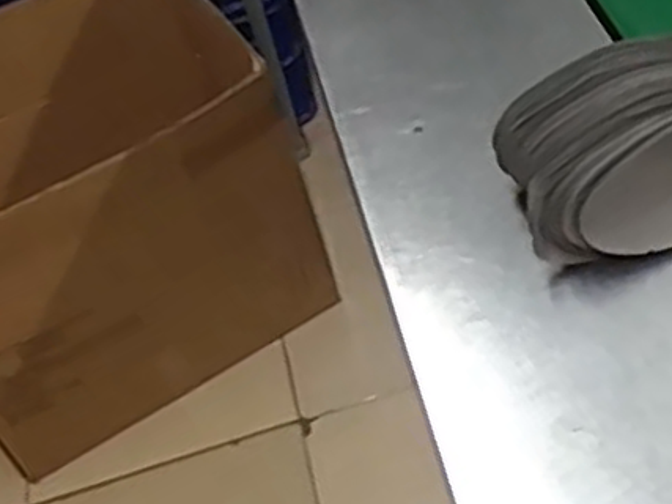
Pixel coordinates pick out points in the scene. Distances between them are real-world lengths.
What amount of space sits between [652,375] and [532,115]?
19.1 cm

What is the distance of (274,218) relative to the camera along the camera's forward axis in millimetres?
1395

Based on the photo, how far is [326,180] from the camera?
1.896 m

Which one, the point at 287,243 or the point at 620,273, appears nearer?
the point at 620,273

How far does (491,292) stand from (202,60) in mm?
1019

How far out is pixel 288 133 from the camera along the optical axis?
1314 millimetres

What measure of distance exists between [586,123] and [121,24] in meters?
1.054

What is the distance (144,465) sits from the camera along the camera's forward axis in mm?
1530

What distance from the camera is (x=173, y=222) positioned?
133.8 cm

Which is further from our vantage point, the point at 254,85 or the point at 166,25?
the point at 166,25

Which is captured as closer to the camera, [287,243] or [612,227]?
[612,227]

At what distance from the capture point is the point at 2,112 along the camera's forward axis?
5.207 ft

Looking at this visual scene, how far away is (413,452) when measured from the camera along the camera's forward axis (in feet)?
4.693

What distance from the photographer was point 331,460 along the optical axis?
4.818ft

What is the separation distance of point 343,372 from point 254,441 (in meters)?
0.164

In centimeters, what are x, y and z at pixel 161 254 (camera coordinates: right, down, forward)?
(-23.1, 0.0, 136.8)

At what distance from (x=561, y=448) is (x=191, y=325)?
93.8 centimetres

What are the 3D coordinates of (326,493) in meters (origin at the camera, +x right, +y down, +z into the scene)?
(-0.008, 0.342, 1.448)

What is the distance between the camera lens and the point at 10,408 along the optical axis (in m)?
1.433

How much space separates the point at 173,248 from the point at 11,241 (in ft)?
0.700

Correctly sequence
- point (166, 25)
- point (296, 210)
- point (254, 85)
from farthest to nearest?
1. point (166, 25)
2. point (296, 210)
3. point (254, 85)

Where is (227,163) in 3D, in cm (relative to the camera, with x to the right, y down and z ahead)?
(-13.9, -11.8, 130.1)

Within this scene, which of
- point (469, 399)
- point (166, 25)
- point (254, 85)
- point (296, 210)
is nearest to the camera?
point (469, 399)
